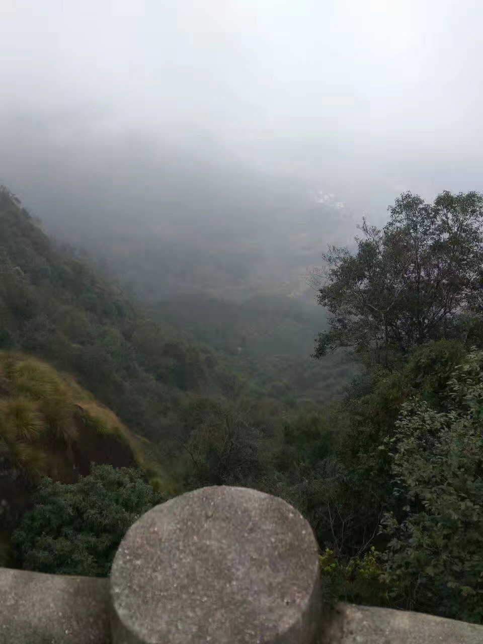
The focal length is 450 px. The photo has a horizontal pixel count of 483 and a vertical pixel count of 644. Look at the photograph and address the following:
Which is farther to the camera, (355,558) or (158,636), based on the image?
(355,558)

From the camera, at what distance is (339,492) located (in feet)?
30.1

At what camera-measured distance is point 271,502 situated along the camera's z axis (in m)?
2.91

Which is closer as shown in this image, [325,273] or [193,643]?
[193,643]

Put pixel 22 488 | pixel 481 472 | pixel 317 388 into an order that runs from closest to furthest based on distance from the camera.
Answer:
pixel 481 472 → pixel 22 488 → pixel 317 388

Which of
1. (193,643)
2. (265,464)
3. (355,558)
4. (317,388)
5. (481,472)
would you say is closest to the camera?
(193,643)

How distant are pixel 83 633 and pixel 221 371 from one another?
1863 inches

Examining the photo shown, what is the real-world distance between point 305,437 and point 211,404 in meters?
5.87

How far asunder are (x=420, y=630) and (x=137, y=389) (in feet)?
105

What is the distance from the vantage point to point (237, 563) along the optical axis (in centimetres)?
258

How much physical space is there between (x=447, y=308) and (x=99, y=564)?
929cm

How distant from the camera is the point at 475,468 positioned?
4023mm

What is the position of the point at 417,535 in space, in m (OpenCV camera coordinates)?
(1.45, 1.75, 3.73)

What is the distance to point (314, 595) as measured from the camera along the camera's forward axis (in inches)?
98.9

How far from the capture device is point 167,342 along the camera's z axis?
4616 cm

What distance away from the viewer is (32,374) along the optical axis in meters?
10.8

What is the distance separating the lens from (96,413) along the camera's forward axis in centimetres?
1280

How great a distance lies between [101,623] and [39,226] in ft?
245

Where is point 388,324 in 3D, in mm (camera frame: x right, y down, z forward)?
(3726, 58, 11516)

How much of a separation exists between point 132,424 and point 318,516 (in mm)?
20584

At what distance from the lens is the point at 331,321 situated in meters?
12.9

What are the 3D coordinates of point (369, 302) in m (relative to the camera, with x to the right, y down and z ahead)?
(3.27, -0.51, 11.63)
